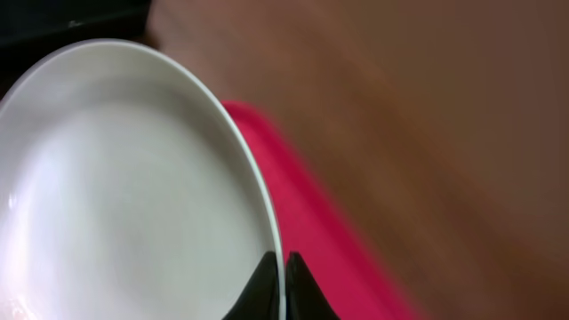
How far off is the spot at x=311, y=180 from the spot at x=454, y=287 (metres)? Straight line: 0.209 metres.
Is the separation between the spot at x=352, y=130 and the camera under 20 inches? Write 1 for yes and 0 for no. 1
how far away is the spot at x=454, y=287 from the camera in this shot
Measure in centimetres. Close to 32.8 centimetres.
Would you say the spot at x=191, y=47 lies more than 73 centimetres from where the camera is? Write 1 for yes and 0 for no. 0
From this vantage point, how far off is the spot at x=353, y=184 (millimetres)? 332 millimetres or so.
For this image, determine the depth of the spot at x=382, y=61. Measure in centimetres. Somewhere near 43.9 centimetres.
